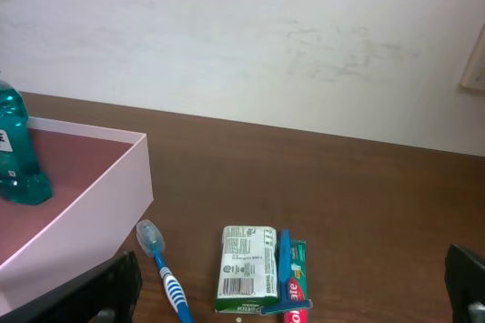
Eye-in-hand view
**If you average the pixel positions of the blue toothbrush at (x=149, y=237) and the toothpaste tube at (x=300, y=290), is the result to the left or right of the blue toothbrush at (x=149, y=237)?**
right

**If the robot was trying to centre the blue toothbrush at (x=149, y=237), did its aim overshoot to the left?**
no

